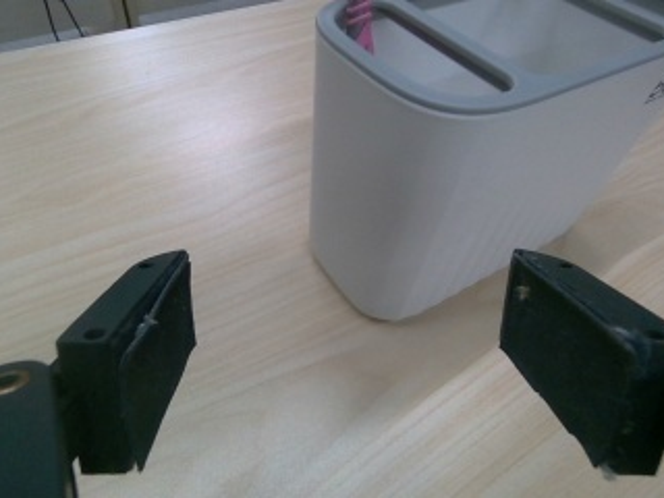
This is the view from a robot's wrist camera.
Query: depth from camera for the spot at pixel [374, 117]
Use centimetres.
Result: 13.3 cm
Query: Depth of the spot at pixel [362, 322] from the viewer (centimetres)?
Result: 20.5 cm
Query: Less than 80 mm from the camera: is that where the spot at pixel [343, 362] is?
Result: no
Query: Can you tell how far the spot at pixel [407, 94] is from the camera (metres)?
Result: 0.120 m
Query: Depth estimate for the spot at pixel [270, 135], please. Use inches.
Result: 11.3 in
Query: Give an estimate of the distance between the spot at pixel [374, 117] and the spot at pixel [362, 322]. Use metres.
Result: 0.102 m
